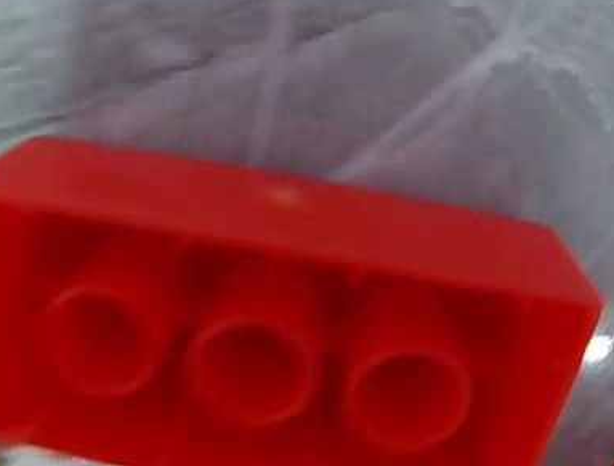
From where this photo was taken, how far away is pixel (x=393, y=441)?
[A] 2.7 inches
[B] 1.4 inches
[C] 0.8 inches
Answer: A
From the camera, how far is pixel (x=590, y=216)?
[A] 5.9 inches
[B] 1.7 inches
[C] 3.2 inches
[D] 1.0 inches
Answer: C
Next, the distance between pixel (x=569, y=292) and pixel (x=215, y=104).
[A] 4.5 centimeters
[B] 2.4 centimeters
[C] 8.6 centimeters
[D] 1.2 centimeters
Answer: A
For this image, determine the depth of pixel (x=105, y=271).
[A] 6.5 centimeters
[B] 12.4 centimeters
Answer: A
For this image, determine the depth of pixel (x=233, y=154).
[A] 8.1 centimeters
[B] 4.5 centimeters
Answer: A
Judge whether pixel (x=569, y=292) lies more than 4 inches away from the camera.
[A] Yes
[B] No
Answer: B
